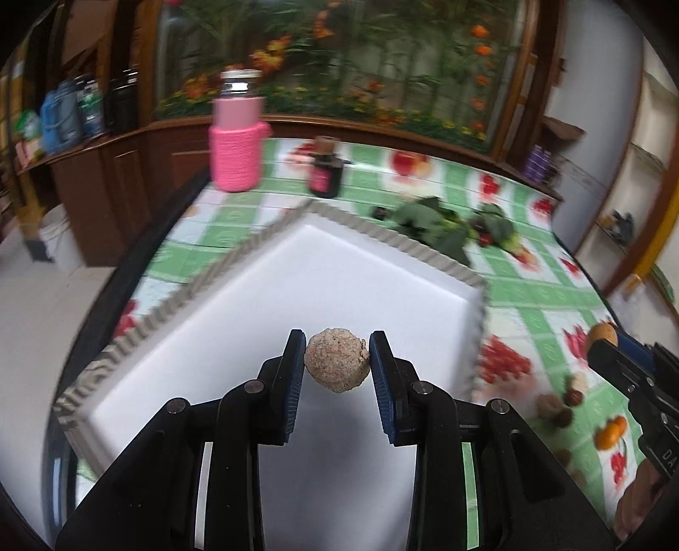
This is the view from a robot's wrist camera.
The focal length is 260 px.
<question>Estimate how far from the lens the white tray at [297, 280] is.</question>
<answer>247 mm</answer>
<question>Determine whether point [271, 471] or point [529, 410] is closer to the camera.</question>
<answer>point [271, 471]</answer>
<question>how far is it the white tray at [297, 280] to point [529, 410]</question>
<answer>264 mm</answer>
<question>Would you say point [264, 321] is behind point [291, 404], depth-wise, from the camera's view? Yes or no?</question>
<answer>yes</answer>
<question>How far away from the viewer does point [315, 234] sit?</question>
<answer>304 mm</answer>
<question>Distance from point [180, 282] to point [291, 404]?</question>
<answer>202 mm</answer>
